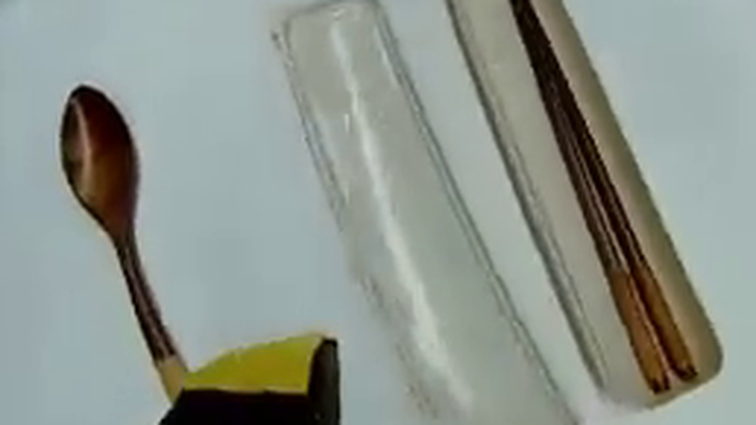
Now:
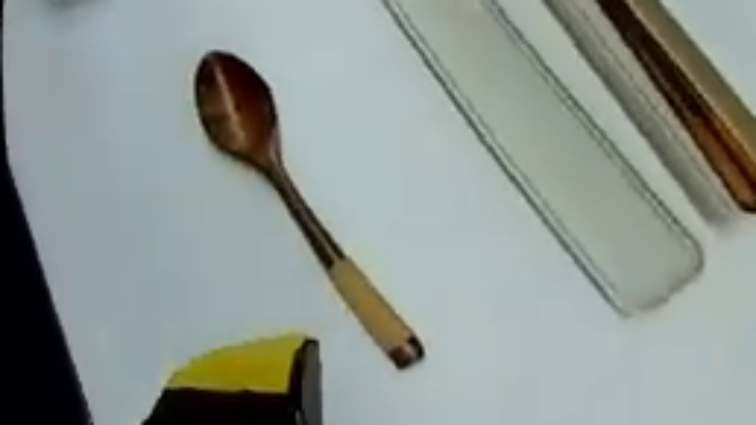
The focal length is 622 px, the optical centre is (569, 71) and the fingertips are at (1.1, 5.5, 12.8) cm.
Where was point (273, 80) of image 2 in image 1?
[137, 131]
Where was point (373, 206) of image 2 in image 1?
[217, 300]
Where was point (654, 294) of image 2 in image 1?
out of view
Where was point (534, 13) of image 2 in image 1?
[455, 93]
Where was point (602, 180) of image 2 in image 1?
[481, 323]
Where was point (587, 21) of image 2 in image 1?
[519, 116]
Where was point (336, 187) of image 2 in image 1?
[181, 274]
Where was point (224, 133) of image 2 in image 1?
[79, 183]
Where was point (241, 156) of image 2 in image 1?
[95, 214]
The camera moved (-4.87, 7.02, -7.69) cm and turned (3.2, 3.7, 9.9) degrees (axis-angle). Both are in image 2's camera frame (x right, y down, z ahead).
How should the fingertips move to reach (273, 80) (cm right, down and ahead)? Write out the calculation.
Same point in image 1: (137, 131)
Lens distortion: too large to triangulate
Depth ≈ 30.5 cm
Right of the camera ≈ -15.8 cm
Down from the camera ≈ 0.5 cm
Offset = (right, down, depth) - fingertips = (-15.8, 0.5, 30.5) - (1.1, 5.5, 12.8) = (-16.9, -5.0, 17.7) cm
Is that point where the fingertips would close? no
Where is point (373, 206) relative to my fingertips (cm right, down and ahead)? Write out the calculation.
Same point in image 1: (217, 300)
Lens distortion: too large to triangulate
Depth ≈ 27.9 cm
Right of the camera ≈ -9.3 cm
Down from the camera ≈ 6.4 cm
Offset = (right, down, depth) - fingertips = (-9.3, 6.4, 27.9) - (1.1, 5.5, 12.8) = (-10.4, 0.9, 15.1) cm
Is that point where the fingertips would close? no
